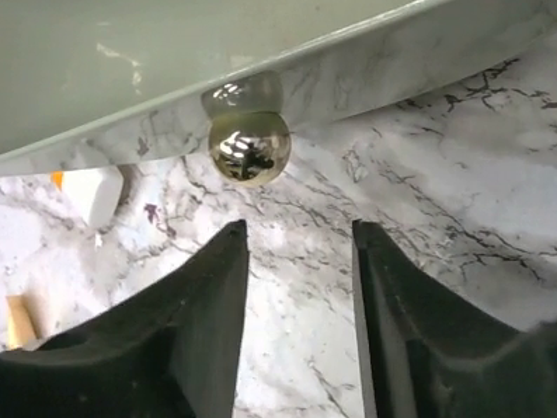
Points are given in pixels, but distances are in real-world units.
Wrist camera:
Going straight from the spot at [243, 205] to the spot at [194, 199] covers 2.9 cm.
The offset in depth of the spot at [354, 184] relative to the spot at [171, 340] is 12.0 cm.
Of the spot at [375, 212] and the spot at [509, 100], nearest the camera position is the spot at [509, 100].
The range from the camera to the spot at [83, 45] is 21.7 cm.
